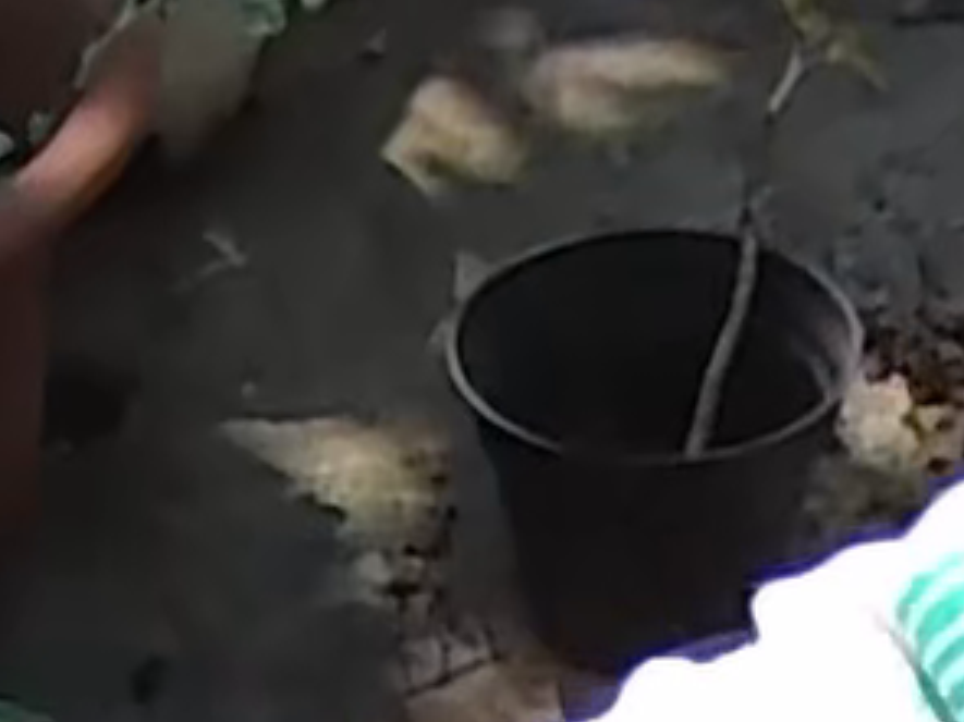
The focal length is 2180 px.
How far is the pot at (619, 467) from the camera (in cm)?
82.5
